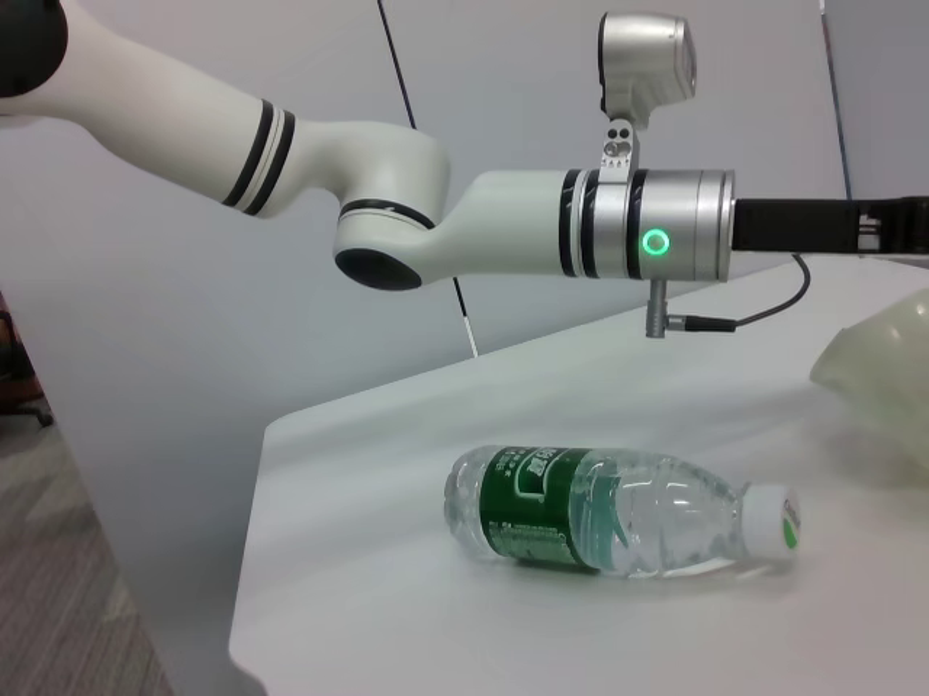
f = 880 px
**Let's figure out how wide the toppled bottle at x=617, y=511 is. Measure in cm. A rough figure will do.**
6

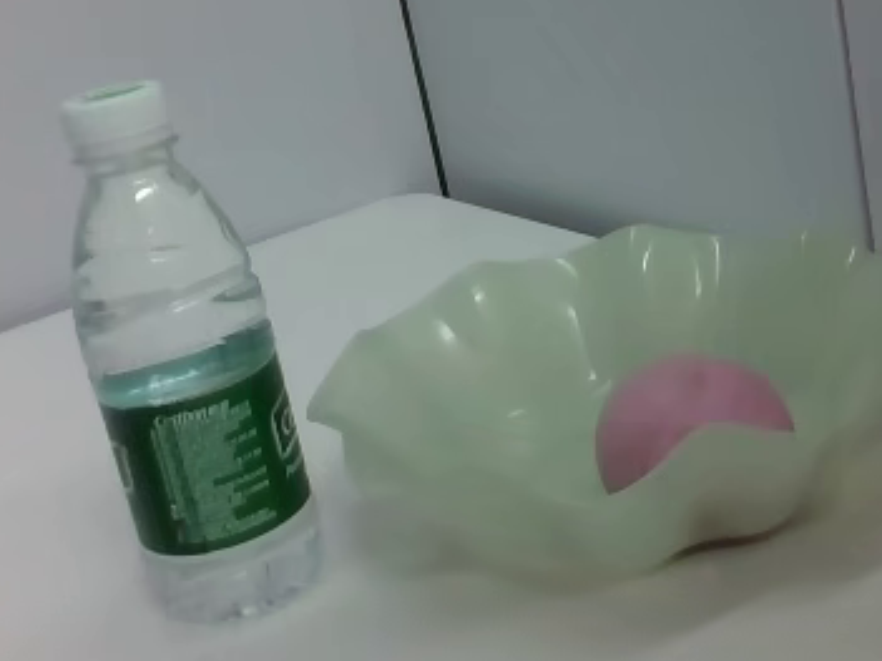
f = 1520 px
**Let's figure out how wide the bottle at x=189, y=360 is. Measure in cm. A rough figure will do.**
6

